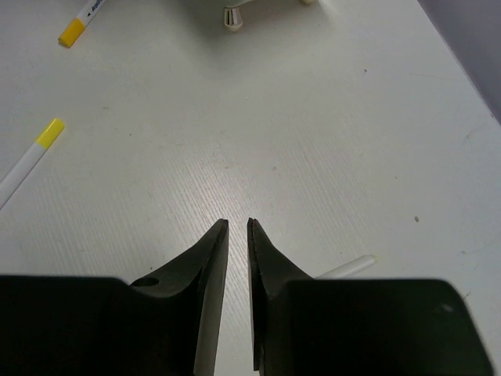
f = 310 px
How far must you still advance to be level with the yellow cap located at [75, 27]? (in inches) Something like 10.1 in.
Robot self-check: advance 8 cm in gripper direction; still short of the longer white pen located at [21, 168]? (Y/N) Y
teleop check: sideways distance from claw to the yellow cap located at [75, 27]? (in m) Roughly 0.181 m left for the yellow cap located at [75, 27].
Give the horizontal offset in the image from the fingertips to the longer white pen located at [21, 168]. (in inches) Something like 8.0 in left.
